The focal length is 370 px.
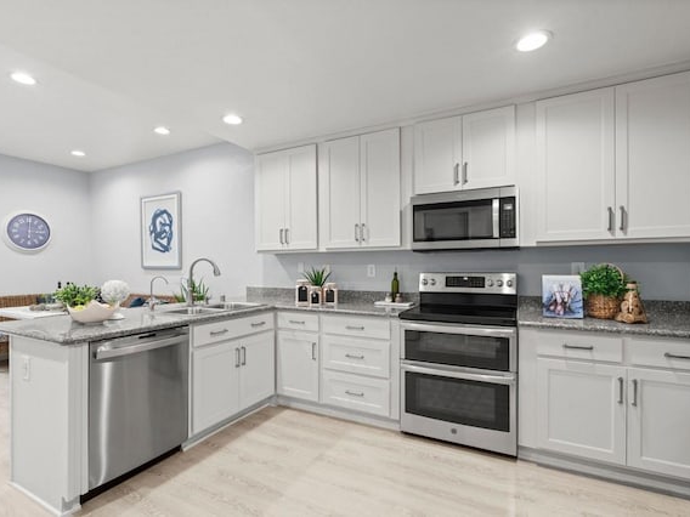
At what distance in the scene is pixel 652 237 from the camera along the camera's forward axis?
2303 millimetres

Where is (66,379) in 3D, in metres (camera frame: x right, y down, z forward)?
(-1.37, 0.59, 1.79)

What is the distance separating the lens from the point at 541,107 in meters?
2.56

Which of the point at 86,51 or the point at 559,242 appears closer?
the point at 86,51

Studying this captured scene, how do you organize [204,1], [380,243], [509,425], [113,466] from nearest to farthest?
[204,1] → [113,466] → [509,425] → [380,243]

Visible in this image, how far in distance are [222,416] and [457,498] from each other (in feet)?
5.47

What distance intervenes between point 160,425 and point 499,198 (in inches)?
106

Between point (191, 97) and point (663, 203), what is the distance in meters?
3.13

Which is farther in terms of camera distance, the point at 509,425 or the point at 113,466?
the point at 509,425

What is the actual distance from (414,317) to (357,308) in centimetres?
55

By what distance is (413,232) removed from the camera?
295 cm

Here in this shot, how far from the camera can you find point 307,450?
2506mm

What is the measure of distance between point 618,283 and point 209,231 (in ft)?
12.9

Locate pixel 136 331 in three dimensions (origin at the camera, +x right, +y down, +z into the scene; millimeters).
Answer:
(-1193, 420, 2102)

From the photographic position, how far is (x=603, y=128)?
94.8 inches

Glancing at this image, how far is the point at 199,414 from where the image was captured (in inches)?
100

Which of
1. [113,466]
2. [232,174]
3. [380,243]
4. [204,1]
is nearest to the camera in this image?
[204,1]

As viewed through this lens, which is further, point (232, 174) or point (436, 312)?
point (232, 174)

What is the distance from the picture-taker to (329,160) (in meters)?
3.33

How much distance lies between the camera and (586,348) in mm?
2196

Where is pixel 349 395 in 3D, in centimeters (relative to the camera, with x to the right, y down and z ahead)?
(3, 108, 295)

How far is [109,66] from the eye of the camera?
2186 mm

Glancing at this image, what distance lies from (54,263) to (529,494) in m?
6.14
